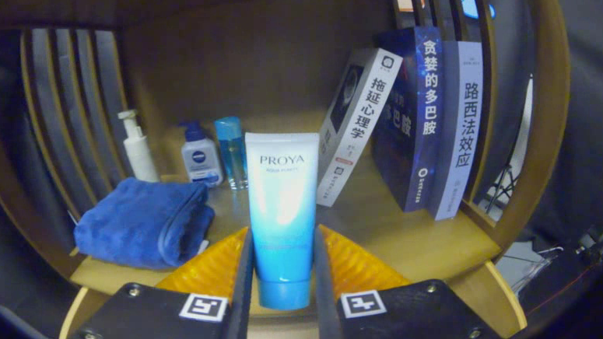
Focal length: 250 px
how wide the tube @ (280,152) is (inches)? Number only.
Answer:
1.3
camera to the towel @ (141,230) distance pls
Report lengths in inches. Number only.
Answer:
9.1
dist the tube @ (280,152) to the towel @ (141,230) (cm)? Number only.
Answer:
21.9
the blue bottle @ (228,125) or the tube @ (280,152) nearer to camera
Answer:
tube
